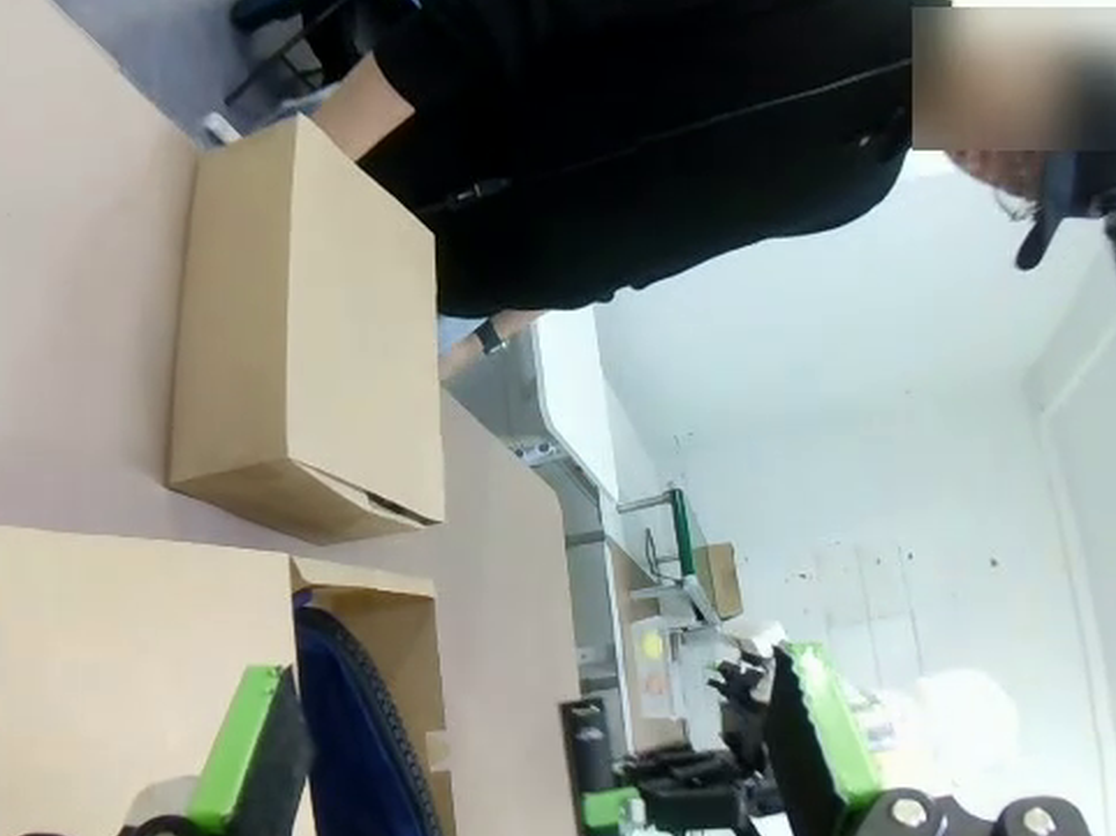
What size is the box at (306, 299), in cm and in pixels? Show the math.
True size ~ 28.3 cm
Endpoints: (306, 119), (306, 538)
Size in pixels = 538 - 119 = 419 px
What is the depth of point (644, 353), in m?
3.613
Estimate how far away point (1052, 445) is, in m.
3.447
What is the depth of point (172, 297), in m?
0.485
